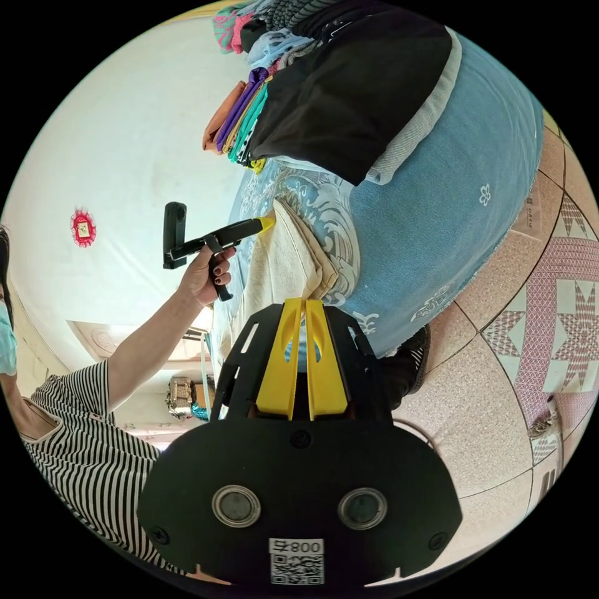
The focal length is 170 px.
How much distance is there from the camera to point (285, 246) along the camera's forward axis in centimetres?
27.1

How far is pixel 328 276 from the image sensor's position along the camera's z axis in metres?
0.191
